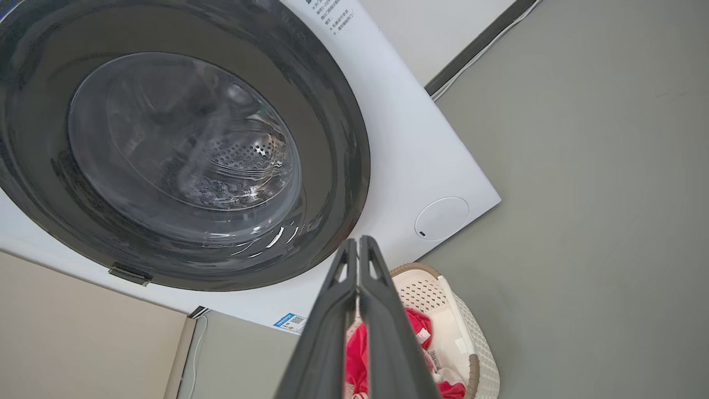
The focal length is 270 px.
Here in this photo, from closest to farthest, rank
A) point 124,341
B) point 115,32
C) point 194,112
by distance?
point 115,32, point 194,112, point 124,341

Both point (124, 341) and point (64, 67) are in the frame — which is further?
point (124, 341)

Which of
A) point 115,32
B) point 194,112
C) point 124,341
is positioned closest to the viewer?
point 115,32

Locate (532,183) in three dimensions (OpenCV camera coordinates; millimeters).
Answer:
(357, -75, 548)

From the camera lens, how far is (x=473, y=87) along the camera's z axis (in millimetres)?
859

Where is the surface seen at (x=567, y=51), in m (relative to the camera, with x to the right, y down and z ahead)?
(0.523, -0.418, 0.654)

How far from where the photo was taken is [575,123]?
0.54 meters

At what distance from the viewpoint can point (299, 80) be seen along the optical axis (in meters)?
0.35

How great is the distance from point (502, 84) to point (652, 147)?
44.6cm

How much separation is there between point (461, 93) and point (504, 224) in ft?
1.76

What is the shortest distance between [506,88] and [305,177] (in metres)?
0.66

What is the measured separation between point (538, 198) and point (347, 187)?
373 mm

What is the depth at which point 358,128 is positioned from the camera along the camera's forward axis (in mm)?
384

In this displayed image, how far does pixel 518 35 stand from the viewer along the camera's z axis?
833 mm

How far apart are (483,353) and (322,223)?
12.05 inches

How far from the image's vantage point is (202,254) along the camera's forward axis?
0.53m

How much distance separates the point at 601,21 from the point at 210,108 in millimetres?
889

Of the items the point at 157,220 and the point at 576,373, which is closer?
the point at 576,373

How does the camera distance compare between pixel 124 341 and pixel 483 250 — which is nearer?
pixel 483 250

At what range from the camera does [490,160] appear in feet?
2.16

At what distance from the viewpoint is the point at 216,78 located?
1.246 feet

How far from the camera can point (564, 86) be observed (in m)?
0.61

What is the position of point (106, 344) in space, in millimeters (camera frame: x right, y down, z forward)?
(-930, 465, 991)
